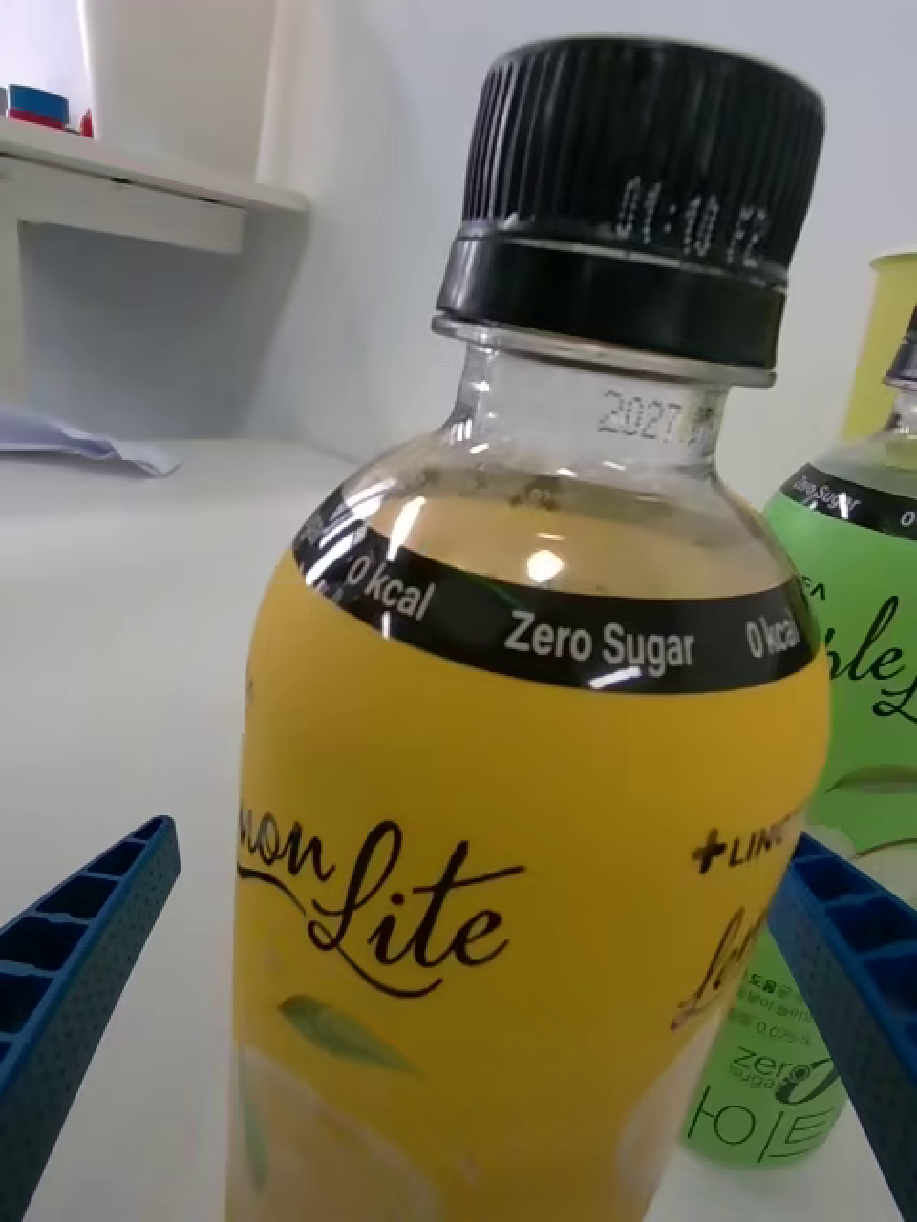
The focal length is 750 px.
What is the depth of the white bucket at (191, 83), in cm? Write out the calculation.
Actual span ≈ 17.0 cm
Edges: (92, 89), (266, 89)
Span in pixels = 266 - 92 = 174 px
Depth = focal length · actual span / span in pixels = 750 · 17.0 / 174 = 73.3 cm
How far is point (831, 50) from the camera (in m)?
0.43
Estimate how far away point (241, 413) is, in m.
0.95
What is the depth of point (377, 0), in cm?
67.6
